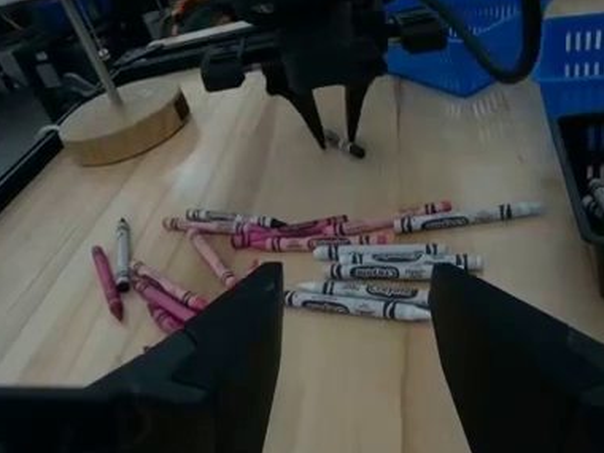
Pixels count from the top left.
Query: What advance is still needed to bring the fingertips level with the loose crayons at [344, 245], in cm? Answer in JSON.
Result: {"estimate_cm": 19.9}
